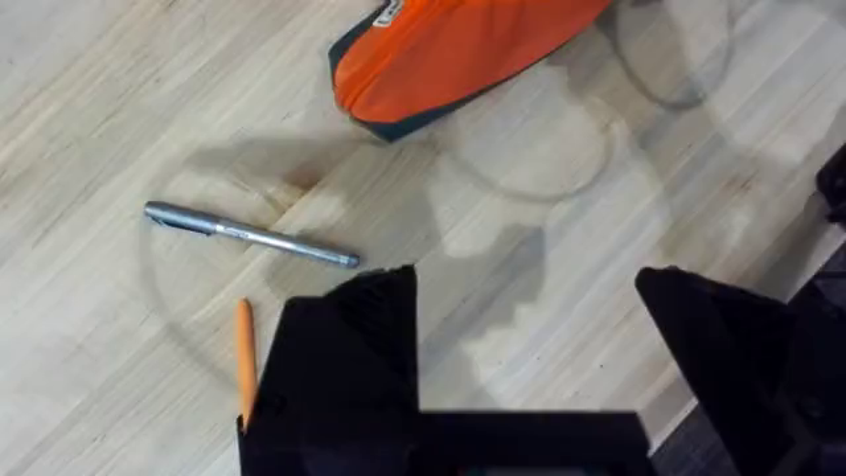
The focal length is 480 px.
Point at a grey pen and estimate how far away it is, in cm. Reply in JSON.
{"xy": [172, 216], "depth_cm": 31.2}
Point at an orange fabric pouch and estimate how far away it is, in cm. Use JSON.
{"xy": [430, 52], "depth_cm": 26.6}
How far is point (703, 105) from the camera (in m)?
0.399
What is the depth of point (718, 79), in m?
0.400
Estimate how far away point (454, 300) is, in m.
0.367
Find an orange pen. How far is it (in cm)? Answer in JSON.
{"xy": [245, 339], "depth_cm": 32.9}
